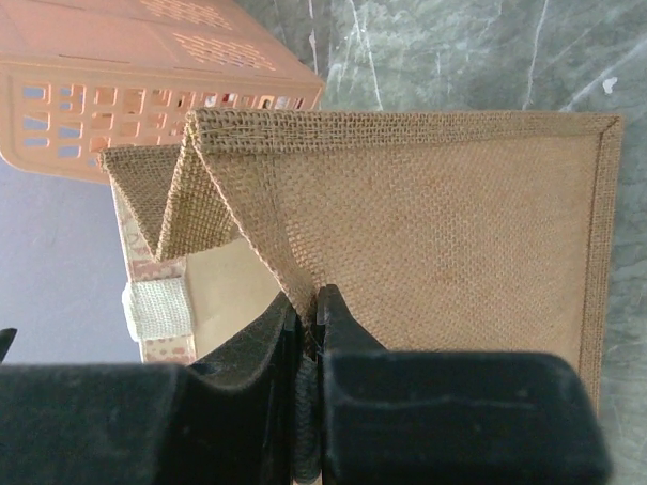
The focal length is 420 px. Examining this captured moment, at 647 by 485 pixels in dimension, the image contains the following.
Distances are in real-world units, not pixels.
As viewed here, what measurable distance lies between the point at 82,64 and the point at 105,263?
619 mm

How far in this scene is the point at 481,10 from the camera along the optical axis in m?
0.308

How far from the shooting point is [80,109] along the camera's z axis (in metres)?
0.291

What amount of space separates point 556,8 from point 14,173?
793 millimetres

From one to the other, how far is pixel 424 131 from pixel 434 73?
206mm

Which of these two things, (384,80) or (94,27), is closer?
(94,27)

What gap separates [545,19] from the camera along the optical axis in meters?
0.281

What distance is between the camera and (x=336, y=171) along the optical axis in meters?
0.151

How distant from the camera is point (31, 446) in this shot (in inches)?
1.19

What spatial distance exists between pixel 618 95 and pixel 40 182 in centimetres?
81.9

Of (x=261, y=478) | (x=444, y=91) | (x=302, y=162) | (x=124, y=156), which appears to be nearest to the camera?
(x=261, y=478)

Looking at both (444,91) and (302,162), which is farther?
(444,91)

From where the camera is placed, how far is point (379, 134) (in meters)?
0.157

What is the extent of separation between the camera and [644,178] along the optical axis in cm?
26.1

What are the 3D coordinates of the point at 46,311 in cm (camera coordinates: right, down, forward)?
(-49.0, 12.2, 74.7)

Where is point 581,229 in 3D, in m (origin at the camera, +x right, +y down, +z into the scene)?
(0.154, -0.008, 0.247)

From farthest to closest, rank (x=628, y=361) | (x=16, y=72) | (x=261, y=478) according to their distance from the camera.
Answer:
1. (x=628, y=361)
2. (x=16, y=72)
3. (x=261, y=478)

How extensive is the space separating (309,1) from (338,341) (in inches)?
16.69

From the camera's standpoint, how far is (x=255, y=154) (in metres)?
0.133

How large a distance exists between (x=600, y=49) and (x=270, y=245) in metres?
0.266

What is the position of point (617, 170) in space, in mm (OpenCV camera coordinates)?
(193, -47, 270)

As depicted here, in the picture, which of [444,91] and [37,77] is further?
[444,91]

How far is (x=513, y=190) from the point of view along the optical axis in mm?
203
